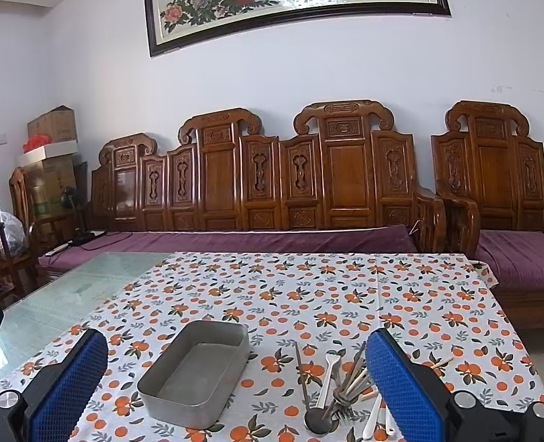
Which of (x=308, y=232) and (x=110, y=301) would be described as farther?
(x=308, y=232)

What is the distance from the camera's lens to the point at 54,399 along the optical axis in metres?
0.06

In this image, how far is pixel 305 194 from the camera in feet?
5.37

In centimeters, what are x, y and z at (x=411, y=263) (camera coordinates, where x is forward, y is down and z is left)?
(84.7, 11.5, -40.3)

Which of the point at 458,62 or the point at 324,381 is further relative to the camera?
the point at 458,62

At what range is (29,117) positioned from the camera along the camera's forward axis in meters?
1.95

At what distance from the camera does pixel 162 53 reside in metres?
1.75

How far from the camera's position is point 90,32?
72.83 inches

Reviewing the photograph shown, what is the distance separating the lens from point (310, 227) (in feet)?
5.35

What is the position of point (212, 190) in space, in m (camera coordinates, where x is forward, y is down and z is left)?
(1.792, -0.177, 0.338)

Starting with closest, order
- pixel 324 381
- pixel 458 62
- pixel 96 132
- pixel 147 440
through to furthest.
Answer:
pixel 147 440, pixel 324 381, pixel 458 62, pixel 96 132

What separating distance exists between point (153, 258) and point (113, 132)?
1412mm

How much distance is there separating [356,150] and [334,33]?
665mm

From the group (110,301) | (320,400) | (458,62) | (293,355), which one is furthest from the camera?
(458,62)

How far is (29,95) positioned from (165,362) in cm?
266.3

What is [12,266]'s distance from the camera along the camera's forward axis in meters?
1.17

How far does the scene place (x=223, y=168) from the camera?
1.77 metres

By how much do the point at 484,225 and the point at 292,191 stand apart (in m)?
1.04

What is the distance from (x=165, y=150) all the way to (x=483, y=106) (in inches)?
75.07

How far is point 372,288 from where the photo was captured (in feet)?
2.42

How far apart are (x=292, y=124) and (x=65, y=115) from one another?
175.2 centimetres

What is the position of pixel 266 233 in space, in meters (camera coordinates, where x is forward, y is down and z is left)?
(1.606, 0.061, 0.027)

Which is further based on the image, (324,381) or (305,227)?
(305,227)
